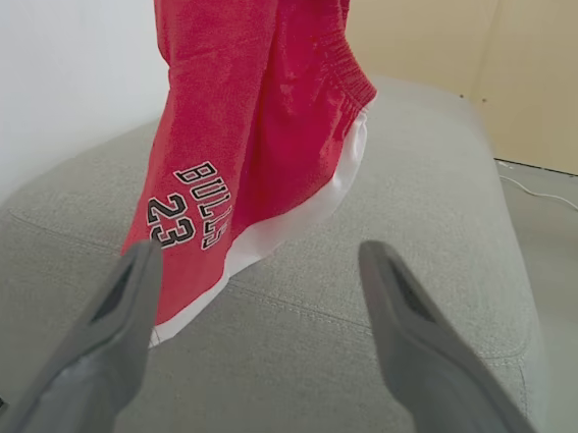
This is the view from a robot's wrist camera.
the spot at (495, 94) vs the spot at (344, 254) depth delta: 1.324 meters
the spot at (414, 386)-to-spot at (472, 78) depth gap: 1.684 meters
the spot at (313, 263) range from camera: 0.435 meters
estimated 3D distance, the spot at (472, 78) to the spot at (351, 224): 1.496 meters
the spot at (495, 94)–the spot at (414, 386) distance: 1.892 meters
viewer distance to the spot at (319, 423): 0.420 meters
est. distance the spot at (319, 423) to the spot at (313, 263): 0.130 meters
